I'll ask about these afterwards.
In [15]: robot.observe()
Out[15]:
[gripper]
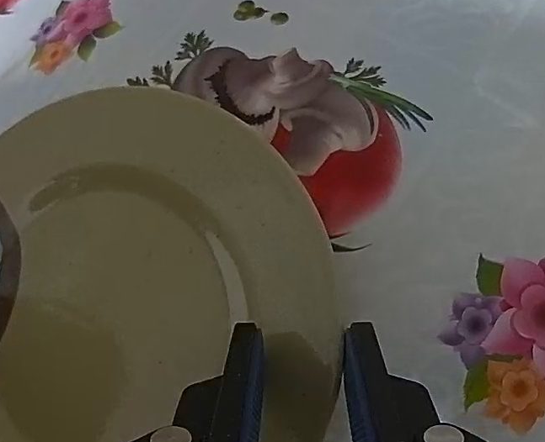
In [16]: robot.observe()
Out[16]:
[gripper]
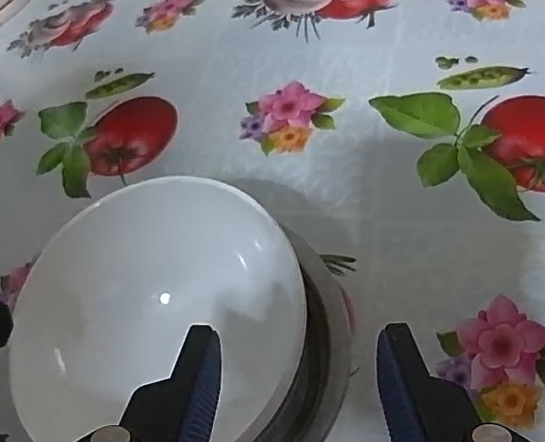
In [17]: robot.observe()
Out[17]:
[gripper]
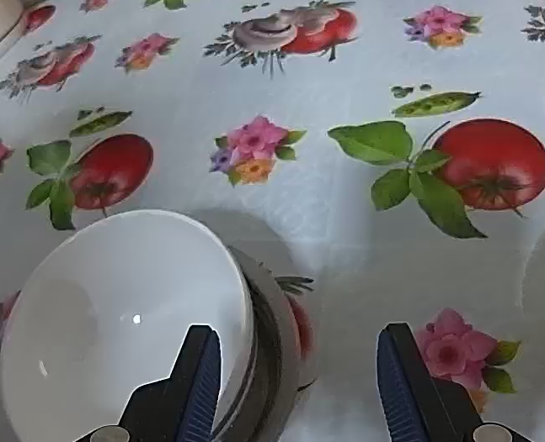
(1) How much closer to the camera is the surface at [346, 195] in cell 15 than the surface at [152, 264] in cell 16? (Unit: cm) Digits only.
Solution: 3.2
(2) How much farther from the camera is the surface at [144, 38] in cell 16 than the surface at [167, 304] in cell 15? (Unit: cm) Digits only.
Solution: 23.2
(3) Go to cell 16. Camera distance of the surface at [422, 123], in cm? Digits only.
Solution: 26.7
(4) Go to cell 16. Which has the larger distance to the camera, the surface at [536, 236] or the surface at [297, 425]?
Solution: surface at [536, 236]
